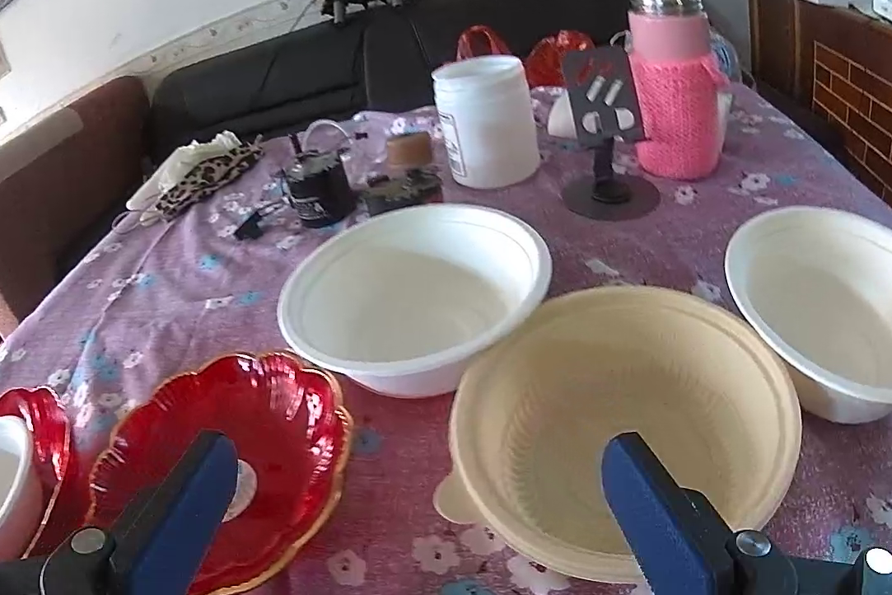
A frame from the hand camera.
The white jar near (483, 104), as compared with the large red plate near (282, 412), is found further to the right in the image.
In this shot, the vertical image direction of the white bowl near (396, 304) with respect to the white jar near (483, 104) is down.
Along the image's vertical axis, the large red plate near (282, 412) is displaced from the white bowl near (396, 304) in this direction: down.
